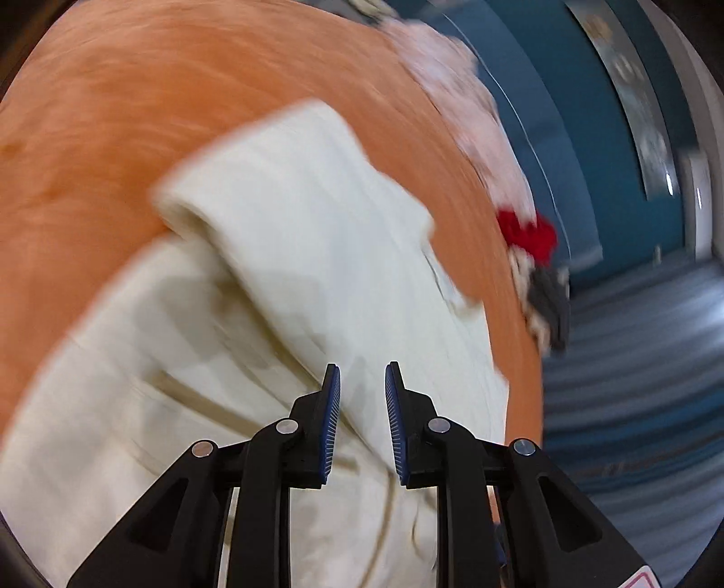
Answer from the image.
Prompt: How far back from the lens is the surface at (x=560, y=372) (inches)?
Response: ~60.2 in

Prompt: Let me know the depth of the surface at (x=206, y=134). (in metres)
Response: ~0.162 m

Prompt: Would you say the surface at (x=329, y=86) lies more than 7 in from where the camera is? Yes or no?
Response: yes

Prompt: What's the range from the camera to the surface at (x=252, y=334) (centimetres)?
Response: ~14.7 cm

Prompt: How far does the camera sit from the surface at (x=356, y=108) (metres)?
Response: ~0.367 m

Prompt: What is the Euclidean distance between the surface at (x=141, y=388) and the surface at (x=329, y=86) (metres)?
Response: ~0.432 m

